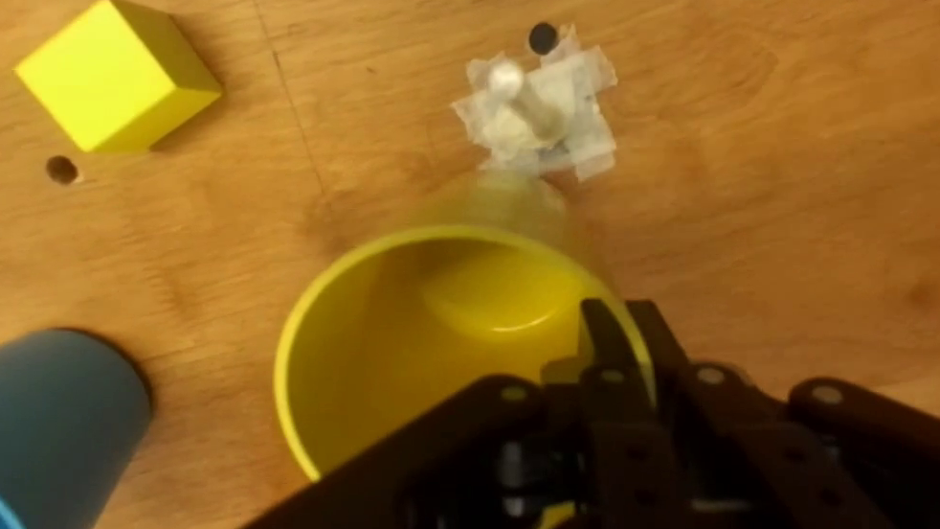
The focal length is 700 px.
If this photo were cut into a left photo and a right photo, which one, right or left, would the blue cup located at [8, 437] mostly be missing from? right
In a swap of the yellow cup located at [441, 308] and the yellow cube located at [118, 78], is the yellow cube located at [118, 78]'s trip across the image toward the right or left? right
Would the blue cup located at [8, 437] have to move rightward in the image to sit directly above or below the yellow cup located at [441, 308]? yes
